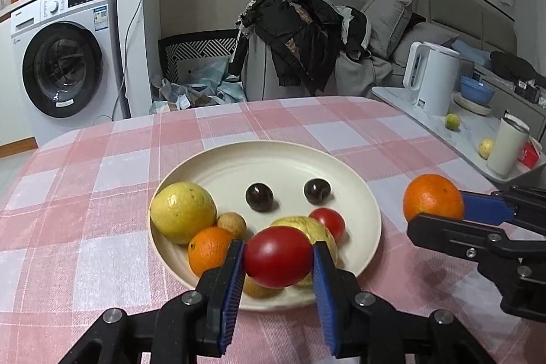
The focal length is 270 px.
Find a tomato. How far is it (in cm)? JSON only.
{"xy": [279, 256], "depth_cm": 11.8}
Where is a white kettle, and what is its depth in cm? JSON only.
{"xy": [433, 64], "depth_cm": 83.4}
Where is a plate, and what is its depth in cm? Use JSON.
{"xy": [224, 170], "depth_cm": 35.1}
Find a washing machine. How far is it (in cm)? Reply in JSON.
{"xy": [60, 99], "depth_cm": 117.1}
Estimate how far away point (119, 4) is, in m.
1.093
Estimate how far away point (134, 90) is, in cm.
146.5
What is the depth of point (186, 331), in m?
0.063
